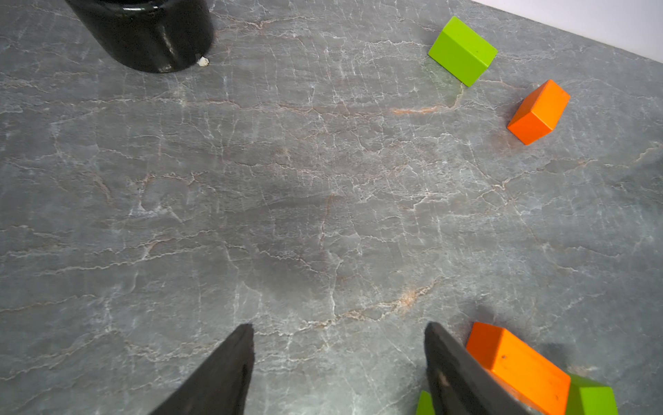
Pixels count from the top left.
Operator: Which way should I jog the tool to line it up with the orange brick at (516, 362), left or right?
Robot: right
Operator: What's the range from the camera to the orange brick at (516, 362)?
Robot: 161 mm
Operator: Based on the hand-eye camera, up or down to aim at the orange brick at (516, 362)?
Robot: down
